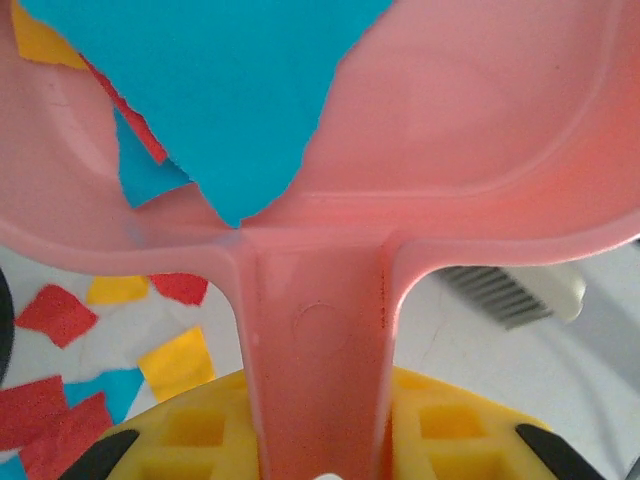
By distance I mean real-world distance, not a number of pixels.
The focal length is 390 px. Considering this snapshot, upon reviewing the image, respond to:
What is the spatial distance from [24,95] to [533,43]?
0.105 m

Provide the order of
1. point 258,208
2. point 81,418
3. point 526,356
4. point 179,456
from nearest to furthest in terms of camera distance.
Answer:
point 179,456
point 258,208
point 81,418
point 526,356

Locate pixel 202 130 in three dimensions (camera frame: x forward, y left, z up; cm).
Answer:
(8.4, 2.5, 2.3)

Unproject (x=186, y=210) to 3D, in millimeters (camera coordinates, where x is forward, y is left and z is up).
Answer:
(84, 29, 6)

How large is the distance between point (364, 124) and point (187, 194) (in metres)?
0.042

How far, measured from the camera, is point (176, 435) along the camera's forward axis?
0.235 feet

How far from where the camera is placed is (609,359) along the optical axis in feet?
1.396

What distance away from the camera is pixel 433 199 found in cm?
8.4

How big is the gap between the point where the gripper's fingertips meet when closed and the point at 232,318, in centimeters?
25.9

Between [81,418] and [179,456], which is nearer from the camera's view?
[179,456]

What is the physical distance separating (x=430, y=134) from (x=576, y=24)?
36mm

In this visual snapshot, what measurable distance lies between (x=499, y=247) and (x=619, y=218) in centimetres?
1.9

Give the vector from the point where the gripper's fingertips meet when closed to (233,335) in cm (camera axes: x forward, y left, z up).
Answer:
(24.1, 7.6, -4.7)

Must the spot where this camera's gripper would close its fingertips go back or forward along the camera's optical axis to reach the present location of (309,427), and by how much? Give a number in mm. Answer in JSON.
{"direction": "back", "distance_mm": 22}

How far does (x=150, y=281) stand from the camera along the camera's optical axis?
33.0cm

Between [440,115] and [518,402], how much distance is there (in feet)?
1.277

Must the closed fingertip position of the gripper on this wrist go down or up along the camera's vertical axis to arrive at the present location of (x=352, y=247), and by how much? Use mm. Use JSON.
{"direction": "up", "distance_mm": 34}

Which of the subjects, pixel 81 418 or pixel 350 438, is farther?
pixel 81 418

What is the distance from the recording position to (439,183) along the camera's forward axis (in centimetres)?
8.7

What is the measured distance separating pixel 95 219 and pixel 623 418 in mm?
527

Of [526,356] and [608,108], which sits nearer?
[608,108]

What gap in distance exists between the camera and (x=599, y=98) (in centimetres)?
7.8

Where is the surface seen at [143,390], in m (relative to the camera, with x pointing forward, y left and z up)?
(0.305, 0.138, -0.118)

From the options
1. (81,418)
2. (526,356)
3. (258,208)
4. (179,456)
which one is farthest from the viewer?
(526,356)

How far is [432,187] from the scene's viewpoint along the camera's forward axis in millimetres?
87

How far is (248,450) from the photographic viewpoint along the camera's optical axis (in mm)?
63

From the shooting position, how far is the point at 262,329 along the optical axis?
6.7 centimetres
